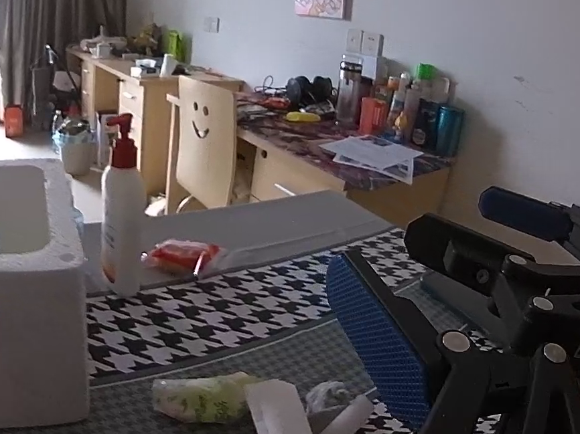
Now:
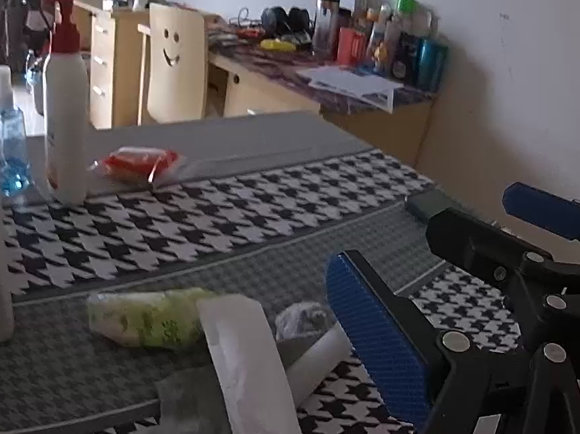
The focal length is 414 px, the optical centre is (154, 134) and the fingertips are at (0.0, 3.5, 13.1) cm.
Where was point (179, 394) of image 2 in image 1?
out of view
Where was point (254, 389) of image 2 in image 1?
out of view
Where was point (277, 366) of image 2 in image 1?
out of view
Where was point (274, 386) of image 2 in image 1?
out of view
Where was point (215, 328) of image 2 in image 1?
[260, 408]
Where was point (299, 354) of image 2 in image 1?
[326, 425]
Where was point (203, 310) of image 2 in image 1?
[249, 393]
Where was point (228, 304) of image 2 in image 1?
[269, 388]
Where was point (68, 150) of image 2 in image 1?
[127, 252]
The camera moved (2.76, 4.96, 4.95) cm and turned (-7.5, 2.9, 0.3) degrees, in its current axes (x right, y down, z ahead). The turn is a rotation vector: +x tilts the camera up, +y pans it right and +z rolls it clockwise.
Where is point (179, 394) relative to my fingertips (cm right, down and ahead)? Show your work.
Same point in image 1: out of view, so can't triangulate
Estimated depth: about 19.6 cm
Right of the camera: about 1.4 cm
Down from the camera: about 14.4 cm
From the fingertips = (right, down, depth) - fingertips = (1.4, 14.4, 19.6) - (0.0, 3.5, 13.1) = (1.4, 10.9, 6.5) cm
Is that point where the fingertips would close? no
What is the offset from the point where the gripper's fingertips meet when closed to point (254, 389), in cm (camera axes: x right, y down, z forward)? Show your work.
Same point in image 1: out of view, so can't triangulate
Estimated depth: about 17.0 cm
Right of the camera: about 4.9 cm
Down from the camera: about 12.5 cm
From the fingertips = (right, down, depth) - fingertips = (4.9, 12.5, 17.0) - (0.0, 3.5, 13.1) = (4.9, 9.0, 3.9) cm
Is that point where the fingertips would close? no
